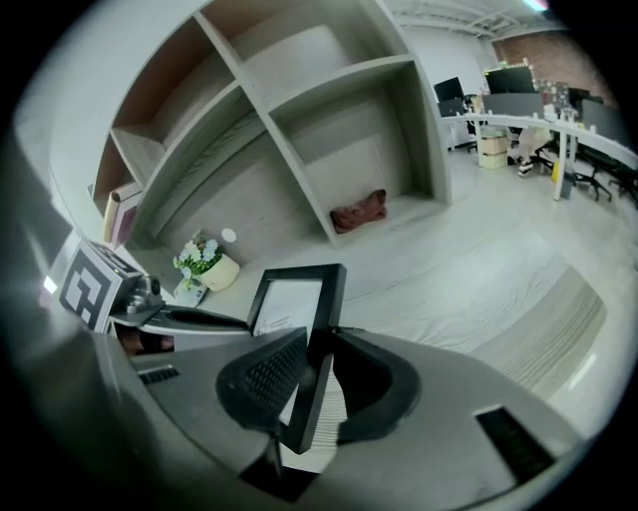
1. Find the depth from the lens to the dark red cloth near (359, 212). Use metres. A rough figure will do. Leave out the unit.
0.33
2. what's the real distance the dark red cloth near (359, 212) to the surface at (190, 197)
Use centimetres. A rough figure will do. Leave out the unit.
48
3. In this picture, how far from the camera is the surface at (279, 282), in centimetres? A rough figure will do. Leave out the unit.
15
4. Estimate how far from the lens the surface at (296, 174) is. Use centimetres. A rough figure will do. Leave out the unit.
22
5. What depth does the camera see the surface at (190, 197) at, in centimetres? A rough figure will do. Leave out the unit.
35
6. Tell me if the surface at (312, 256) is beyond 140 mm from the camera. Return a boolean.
True
